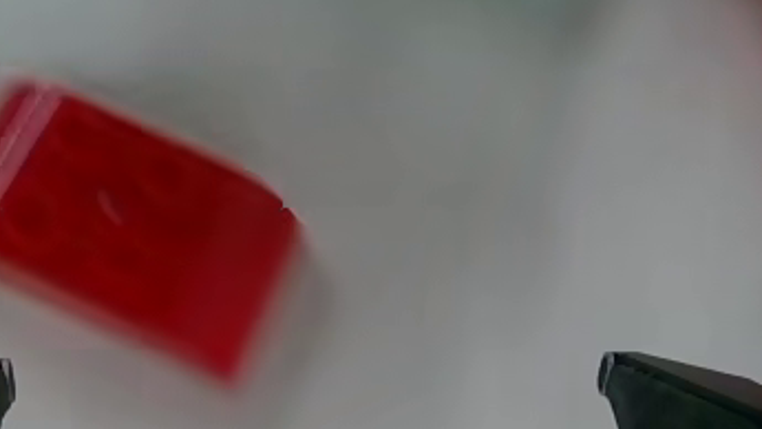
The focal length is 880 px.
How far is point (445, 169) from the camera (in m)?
0.176
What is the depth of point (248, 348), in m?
0.160
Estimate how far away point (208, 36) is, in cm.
18.2
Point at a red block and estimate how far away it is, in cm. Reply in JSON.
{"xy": [73, 202], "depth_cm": 15.2}
